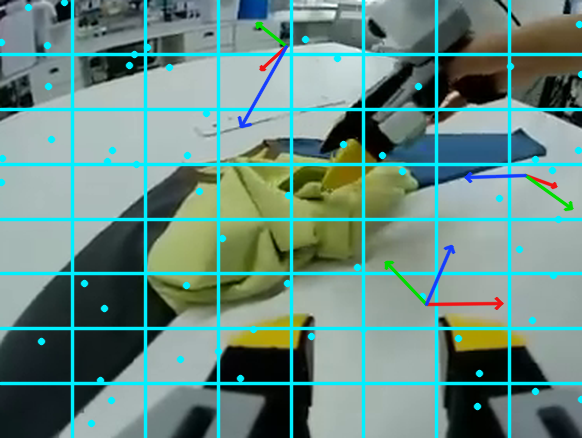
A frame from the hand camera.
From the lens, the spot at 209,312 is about 244 mm away.
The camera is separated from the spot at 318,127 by 511 mm.
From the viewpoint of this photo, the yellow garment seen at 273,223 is 269 mm away.
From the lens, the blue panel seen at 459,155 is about 423 mm away.
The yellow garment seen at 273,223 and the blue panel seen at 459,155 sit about 313 mm from each other.
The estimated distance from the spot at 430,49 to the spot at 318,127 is 306 mm.
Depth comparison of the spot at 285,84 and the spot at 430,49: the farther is the spot at 285,84.
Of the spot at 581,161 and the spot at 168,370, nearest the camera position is the spot at 168,370.
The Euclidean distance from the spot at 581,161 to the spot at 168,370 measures 670 mm.
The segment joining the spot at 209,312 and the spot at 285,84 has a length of 593 mm.
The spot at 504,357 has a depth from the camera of 76 mm.
